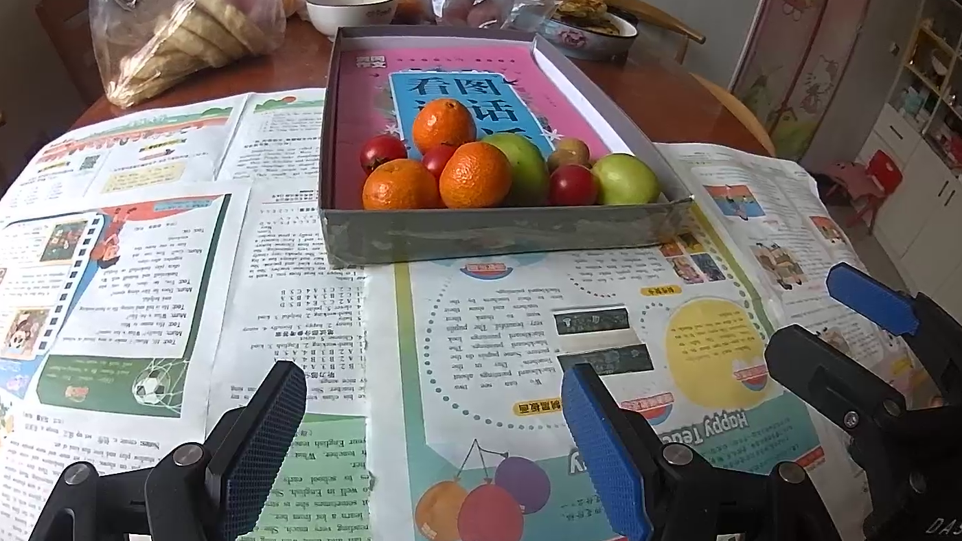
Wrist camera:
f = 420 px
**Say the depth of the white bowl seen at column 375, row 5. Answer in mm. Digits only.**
419

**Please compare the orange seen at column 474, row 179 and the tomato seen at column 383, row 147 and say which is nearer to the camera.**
orange

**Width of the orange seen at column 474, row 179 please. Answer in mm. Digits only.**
36

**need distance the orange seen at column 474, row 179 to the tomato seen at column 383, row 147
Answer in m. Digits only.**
0.071

